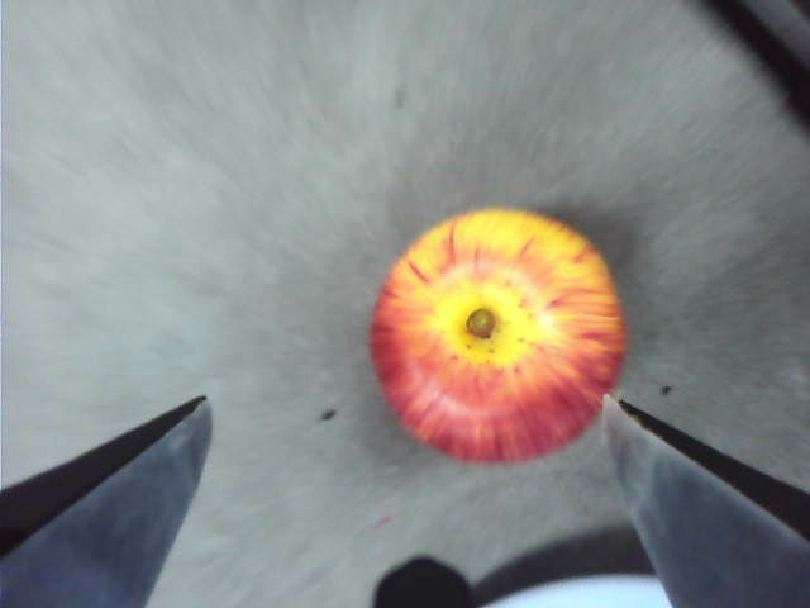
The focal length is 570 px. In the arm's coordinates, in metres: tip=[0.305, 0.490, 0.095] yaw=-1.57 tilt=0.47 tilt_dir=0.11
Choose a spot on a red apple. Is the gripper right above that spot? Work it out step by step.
Red apple: at (496, 332)
Spot straight below the gripper: (417, 407)
Error right in the image ≈ 0.020 m
Error up in the image ≈ 0.019 m
Image right, in the arm's axes = (cos(yaw), sin(yaw)) = (cos(-1.57), sin(-1.57)) = (0.001, -1.000)
Image up, in the arm's axes = (-sin(yaw), cos(yaw)) = (1.000, 0.001)
Move = error right × image right + error up × image up = 0.020 × (0.001, -1.000) + 0.019 × (1.000, 0.001) = (0.019, -0.020) m
Target = tip + move = (0.305, 0.490) + (0.019, -0.020) = (0.324, 0.470) m
Distance to move = √(0.019² + (-0.020)²) = 0.028 m
Lined up (within 0.02 m)? 0.028 ≥ 0.02, so no
